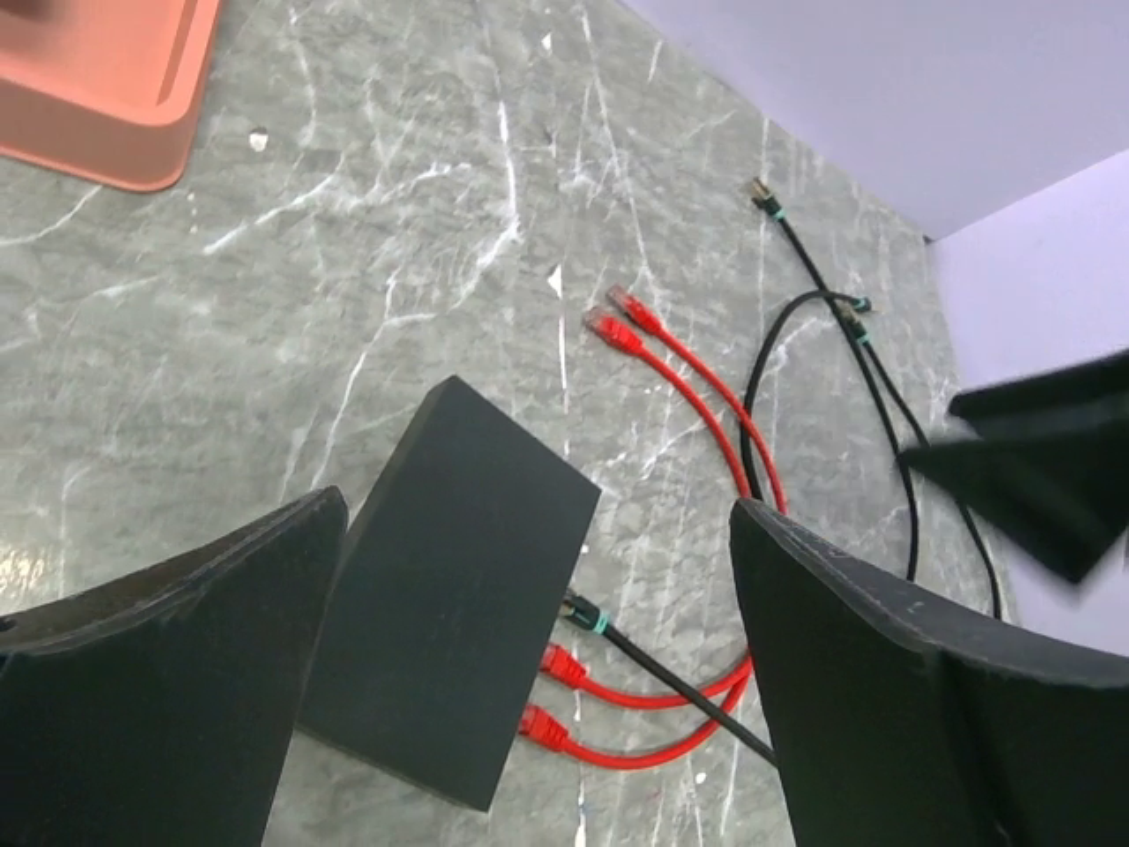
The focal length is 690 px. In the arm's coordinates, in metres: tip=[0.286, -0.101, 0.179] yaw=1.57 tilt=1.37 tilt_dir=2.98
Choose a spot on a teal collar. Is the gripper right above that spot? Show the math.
Teal collar: pixel (600, 620)
Where the gripper would land: (281, 609)
Error right in the picture ≈ 0.151 m
Error up in the picture ≈ 0.011 m
Picture right, in the arm's axes = (cos(yaw), sin(yaw)) = (cos(1.57), sin(1.57)) = (0.001, 1.000)
Picture up, in the arm's axes = (-sin(yaw), cos(yaw)) = (-1.000, 0.001)
Move = error right × picture right + error up × picture up = 0.151 × (0.001, 1.000) + 0.011 × (-1.000, 0.001) = (-0.011, 0.151) m
Target = tip + move = (0.286, -0.101) + (-0.011, 0.151) = (0.275, 0.050) m
Distance to move = √((-0.011)² + 0.151²) = 0.151 m
Lined up (within 0.02 m)? 0.151 ≥ 0.02, so no
